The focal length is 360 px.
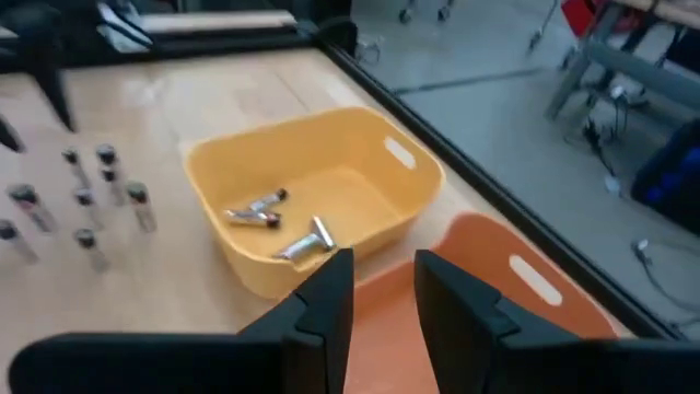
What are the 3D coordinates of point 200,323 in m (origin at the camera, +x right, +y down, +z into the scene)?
(-0.116, 0.095, 0.269)

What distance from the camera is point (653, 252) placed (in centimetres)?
168.2

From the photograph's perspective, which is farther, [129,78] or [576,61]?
[576,61]

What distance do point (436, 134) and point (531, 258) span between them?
0.802ft

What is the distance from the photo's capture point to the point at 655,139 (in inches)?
98.30

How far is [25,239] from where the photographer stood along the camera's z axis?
29.4cm

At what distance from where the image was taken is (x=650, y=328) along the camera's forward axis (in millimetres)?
312

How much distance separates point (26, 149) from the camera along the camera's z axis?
1.196 ft

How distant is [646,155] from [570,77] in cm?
72.5

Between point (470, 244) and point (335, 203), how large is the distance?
14.6cm

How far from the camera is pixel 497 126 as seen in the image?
2285mm

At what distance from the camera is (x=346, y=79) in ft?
1.938

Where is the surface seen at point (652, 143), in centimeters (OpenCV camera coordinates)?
(210.4, -38.2, 245.2)

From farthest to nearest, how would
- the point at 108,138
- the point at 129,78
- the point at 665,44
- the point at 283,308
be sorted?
1. the point at 665,44
2. the point at 129,78
3. the point at 108,138
4. the point at 283,308

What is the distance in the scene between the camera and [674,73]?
1.994m

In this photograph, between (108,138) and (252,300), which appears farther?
(108,138)

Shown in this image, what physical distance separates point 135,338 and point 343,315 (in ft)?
0.152
